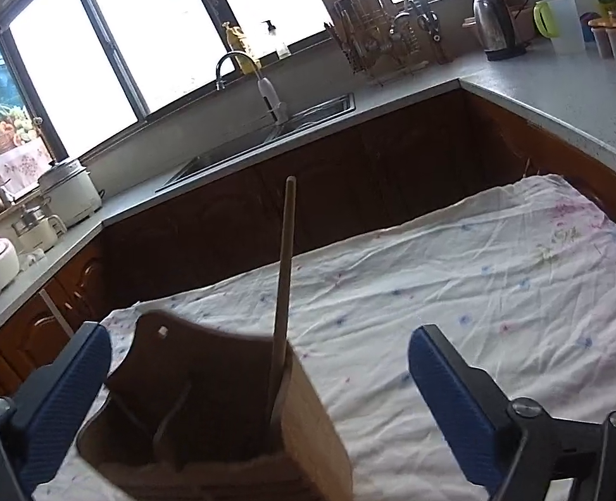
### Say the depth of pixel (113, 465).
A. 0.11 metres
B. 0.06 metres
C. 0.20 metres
C.

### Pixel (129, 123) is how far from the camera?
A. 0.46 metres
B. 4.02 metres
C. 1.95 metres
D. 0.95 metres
C.

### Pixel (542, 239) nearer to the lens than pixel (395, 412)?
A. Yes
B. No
B.

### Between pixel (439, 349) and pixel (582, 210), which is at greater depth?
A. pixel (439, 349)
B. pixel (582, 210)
B.

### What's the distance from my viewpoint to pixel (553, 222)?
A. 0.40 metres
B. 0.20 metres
A.

